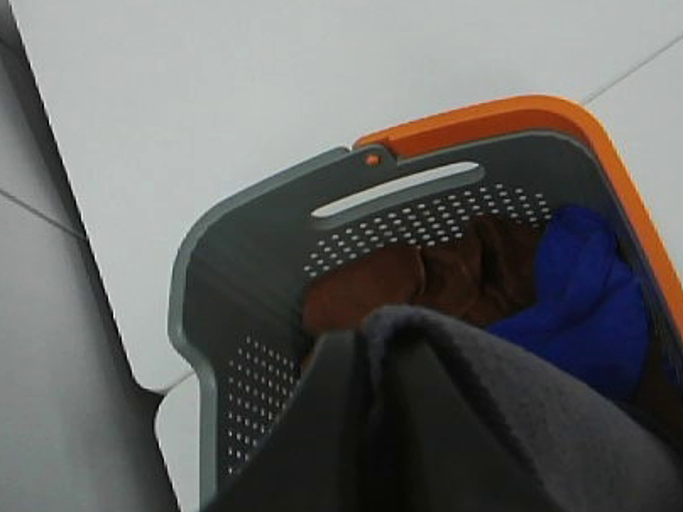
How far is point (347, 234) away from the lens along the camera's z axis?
55.5cm

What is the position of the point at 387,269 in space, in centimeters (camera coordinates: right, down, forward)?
(3.2, 0.9, 57.0)

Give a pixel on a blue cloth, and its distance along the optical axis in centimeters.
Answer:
(580,310), 51.1 centimeters

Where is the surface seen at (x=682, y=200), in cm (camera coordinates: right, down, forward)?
(24.3, -4.0, 59.0)

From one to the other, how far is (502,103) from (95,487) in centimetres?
40.0

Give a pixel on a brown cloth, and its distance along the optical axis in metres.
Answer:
[421,274], 0.565 metres

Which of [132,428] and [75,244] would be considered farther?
[75,244]

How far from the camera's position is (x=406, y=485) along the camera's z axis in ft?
0.278

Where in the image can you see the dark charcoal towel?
(594, 455)

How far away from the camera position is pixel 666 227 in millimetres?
587

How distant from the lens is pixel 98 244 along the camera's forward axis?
789mm

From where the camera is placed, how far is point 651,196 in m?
0.600

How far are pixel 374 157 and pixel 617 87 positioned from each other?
10.34 inches

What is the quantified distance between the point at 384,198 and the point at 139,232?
0.324 m

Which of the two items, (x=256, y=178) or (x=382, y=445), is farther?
(x=256, y=178)

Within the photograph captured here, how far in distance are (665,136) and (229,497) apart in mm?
600

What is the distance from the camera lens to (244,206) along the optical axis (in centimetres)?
50.2

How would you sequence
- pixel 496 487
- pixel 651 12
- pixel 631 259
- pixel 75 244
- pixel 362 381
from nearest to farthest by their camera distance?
pixel 496 487
pixel 362 381
pixel 631 259
pixel 651 12
pixel 75 244

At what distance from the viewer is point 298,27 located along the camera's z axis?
2.613 ft

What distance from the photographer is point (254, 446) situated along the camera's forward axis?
1.724ft
